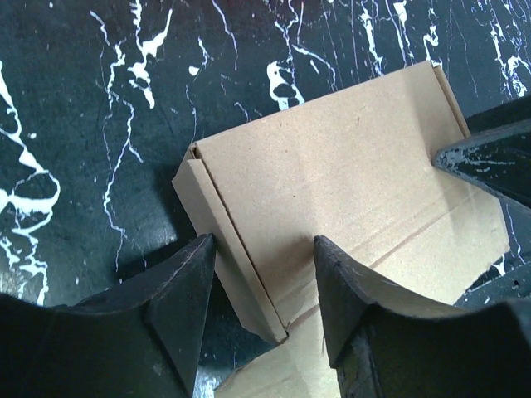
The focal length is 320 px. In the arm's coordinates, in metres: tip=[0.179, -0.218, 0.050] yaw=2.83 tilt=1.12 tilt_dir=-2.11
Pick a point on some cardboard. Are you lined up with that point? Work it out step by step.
Cardboard: pixel (336, 166)
Going straight down, the gripper lands at: (262, 243)
Error right in the image ≈ 0.036 m
Error up in the image ≈ 0.040 m
Image right, in the arm's axes = (cos(yaw), sin(yaw)) = (cos(2.83), sin(2.83)) = (-0.952, 0.307)
Image up, in the arm's axes = (-sin(yaw), cos(yaw)) = (-0.307, -0.952)
Move = error right × image right + error up × image up = 0.036 × (-0.952, 0.307) + 0.040 × (-0.307, -0.952) = (-0.047, -0.027) m
Target = tip + move = (0.179, -0.218) + (-0.047, -0.027) = (0.132, -0.245) m
Distance to move = √((-0.047)² + (-0.027)²) = 0.054 m
Lined up (within 0.02 m)? 0.054 ≥ 0.02, so no
